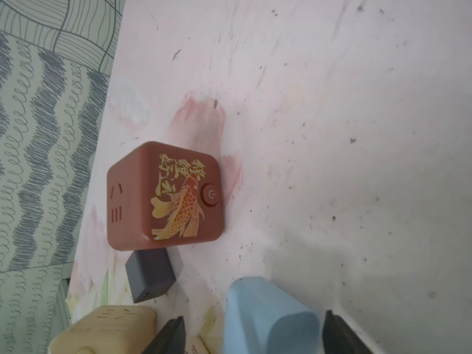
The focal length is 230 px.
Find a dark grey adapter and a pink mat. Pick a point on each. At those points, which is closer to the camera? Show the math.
Dark grey adapter: at (149, 279), depth ≈ 18.5 cm
Pink mat: at (386, 140), depth ≈ 9.9 cm
Comparison: 9.9 < 18.5
Closer to the camera: pink mat
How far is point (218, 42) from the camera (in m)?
0.175
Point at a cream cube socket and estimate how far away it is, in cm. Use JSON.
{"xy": [102, 345], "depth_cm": 16.3}
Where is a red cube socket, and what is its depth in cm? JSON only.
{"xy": [165, 193], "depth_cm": 12.9}
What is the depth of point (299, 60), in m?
0.128
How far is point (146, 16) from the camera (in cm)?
26.1
